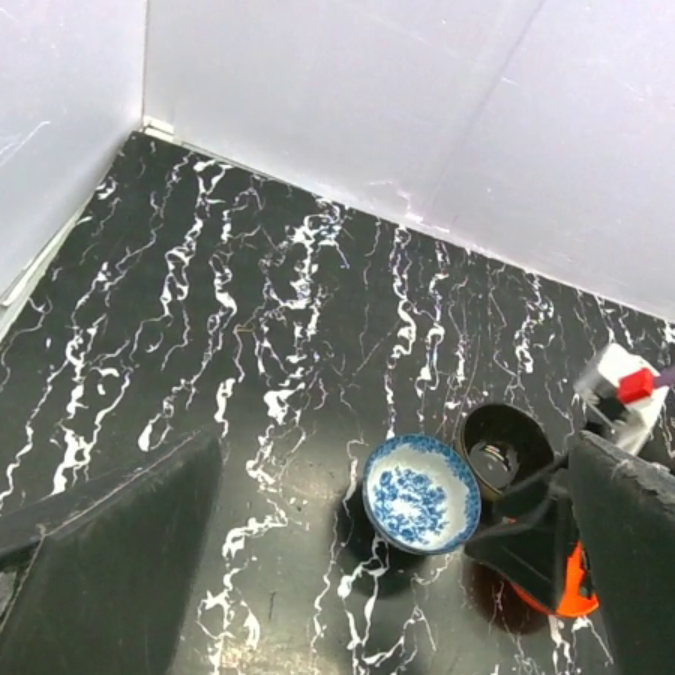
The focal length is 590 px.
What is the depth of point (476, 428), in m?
0.635
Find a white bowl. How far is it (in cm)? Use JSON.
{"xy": [422, 498], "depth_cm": 59.0}
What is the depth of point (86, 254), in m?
0.618
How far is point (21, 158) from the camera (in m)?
0.533
